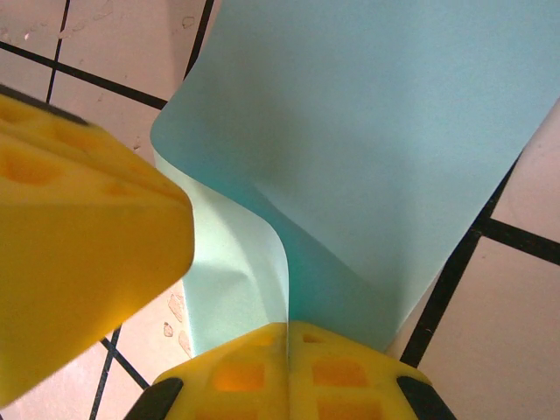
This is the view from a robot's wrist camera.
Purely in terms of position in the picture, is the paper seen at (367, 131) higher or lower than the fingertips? higher
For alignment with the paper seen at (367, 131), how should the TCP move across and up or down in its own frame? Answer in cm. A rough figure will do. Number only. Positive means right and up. +2, +5
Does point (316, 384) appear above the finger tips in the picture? no
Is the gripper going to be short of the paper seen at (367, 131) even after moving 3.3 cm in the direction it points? no
